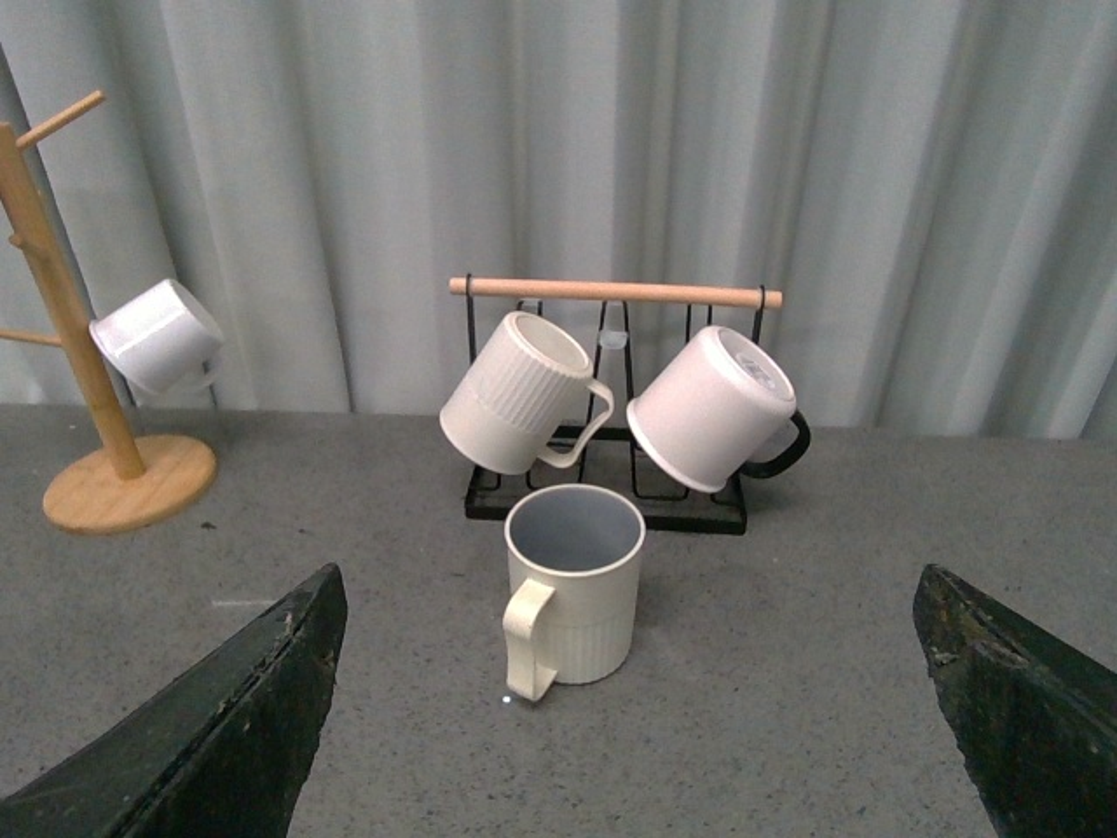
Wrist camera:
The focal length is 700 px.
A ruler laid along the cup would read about 12 centimeters.
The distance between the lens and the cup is 38 centimeters.
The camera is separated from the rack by 57 centimeters.
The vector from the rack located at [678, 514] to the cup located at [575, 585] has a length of 21 centimeters.
